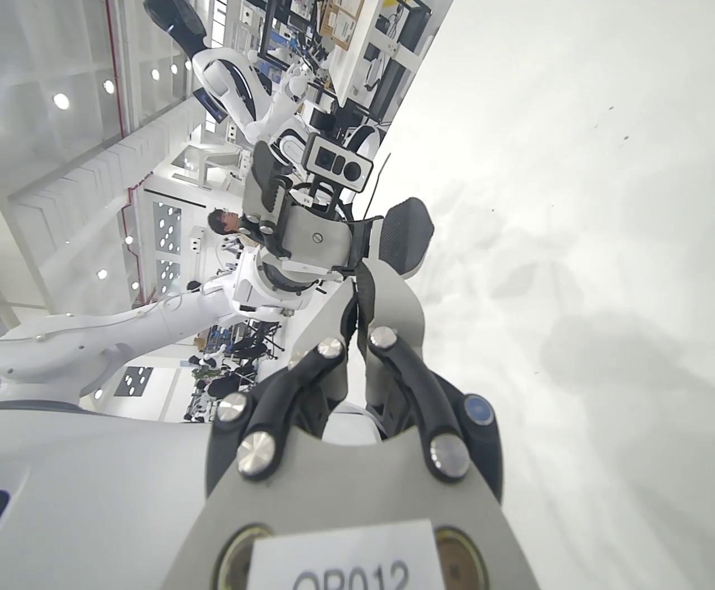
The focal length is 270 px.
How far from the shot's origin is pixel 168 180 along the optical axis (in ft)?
16.648

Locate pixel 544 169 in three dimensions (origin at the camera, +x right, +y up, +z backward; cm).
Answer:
(14.5, 9.0, -20.1)

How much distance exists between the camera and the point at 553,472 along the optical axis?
0.516 feet

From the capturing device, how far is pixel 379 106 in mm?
2174

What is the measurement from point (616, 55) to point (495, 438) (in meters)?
0.262

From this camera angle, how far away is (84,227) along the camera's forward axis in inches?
144.65

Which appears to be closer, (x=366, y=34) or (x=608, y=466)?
(x=608, y=466)

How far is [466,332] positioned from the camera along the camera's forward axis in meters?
0.235

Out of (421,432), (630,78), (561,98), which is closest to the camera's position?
(421,432)

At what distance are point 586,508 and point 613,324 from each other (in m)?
0.105

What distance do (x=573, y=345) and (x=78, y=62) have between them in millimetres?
5920

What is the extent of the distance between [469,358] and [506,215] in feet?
0.428

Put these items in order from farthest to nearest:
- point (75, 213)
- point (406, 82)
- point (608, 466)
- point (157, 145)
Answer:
point (157, 145), point (75, 213), point (406, 82), point (608, 466)

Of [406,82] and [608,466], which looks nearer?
[608,466]

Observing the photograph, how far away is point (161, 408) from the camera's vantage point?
4.722m

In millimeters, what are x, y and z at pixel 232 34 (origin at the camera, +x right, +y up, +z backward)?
(-2180, 4171, -4188)

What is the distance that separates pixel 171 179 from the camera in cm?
516.8

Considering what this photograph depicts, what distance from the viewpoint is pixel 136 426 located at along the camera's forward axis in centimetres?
34.6

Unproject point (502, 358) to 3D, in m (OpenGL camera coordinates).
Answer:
(0.112, -0.061, -0.201)

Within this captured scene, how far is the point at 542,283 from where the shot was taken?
0.610ft

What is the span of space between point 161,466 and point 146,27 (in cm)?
669.1

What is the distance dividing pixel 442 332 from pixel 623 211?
0.162 m
